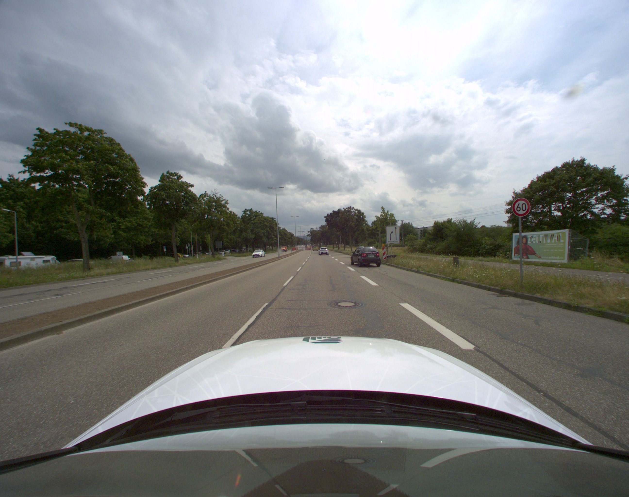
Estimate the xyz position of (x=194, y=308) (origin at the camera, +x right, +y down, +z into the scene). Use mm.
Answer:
(-3315, 1612, 6286)

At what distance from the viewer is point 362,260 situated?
1738cm

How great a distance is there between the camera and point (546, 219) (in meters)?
27.2

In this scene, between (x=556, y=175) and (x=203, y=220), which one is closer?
(x=556, y=175)

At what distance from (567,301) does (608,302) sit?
2.09 ft

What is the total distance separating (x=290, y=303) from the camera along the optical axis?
22.3 feet

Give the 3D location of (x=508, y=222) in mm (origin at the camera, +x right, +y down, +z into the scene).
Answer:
(26536, -3443, 32992)

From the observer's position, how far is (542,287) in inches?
273

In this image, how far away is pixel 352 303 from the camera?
647 cm

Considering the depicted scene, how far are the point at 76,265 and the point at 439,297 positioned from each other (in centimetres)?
3184

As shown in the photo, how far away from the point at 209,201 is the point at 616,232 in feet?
256

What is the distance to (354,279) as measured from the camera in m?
11.3

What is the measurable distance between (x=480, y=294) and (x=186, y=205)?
33.2m

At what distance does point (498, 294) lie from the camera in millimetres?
7650

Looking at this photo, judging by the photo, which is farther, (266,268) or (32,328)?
(266,268)

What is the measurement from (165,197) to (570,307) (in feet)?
111

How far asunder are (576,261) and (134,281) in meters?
25.0

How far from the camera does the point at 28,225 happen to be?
105 ft

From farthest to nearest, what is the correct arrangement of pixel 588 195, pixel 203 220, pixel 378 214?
pixel 203 220 → pixel 588 195 → pixel 378 214

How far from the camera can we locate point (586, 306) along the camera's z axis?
5443 millimetres

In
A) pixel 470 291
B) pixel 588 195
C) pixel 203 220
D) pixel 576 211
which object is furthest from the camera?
pixel 203 220

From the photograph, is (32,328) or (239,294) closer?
(32,328)

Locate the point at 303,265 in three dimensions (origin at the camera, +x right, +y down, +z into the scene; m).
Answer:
(-1.34, 1.55, 20.54)
